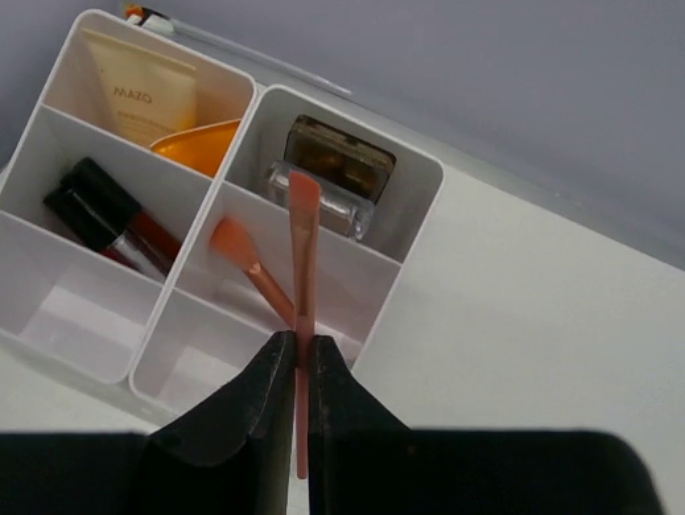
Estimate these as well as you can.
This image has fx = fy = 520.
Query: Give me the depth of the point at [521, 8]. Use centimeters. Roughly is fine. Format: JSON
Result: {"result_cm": 34}
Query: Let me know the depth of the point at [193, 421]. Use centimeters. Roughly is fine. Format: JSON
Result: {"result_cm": 8}
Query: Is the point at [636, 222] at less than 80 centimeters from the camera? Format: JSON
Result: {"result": true}
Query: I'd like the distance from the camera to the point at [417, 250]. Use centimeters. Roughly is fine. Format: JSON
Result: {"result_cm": 38}
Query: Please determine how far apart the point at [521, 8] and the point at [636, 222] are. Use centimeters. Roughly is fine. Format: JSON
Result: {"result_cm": 21}
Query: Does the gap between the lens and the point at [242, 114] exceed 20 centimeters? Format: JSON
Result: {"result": true}
